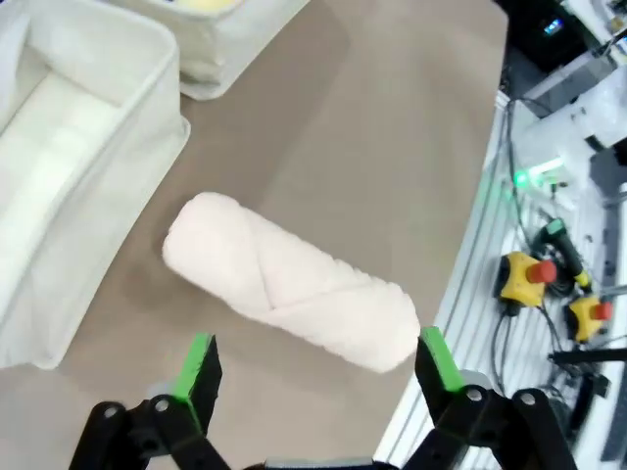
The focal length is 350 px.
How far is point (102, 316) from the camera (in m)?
0.27
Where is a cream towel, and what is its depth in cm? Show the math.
Location: (289, 284)
Edges: (272, 326), (314, 246)
Apparent span = sqrt((314 - 272)**2 + (326 - 246)**2) = 90 px
True span ~ 7.1 cm
Depth = focal length * true span / apparent span = 350 * 7.1 / 90 = 27.6 cm
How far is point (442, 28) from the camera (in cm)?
46.7
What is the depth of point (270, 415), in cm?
29.5
